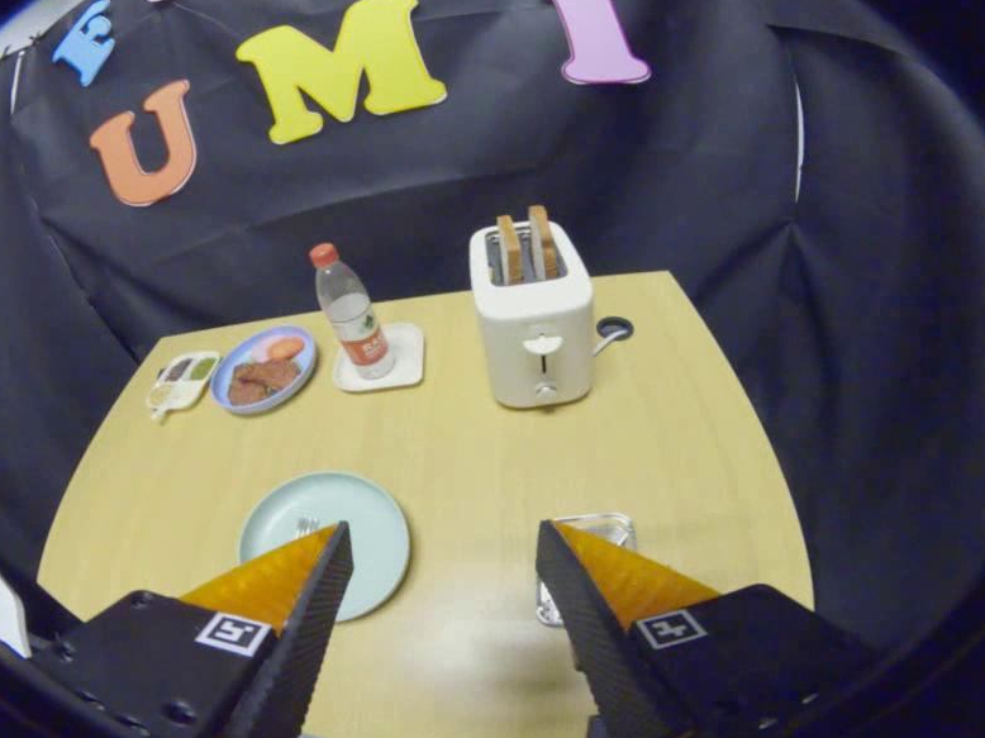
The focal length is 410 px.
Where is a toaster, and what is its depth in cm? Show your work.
Pixel: (532, 310)
Edge pixels: (477, 319), (591, 311)
Size in pixels = sqrt((591 - 477)^2 + (319 - 311)^2) = 114 px
Physical size ≈ 11.4 cm
Distance from the camera = focal length * physical size / size in pixels = 410 * 11.4 / 114 = 41.0 cm
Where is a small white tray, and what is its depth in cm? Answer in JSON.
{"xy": [403, 336], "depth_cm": 65.6}
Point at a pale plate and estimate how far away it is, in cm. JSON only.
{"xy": [329, 496], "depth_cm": 43.3}
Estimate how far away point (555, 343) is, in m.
0.389
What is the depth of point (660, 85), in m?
0.498
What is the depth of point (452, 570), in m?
0.346
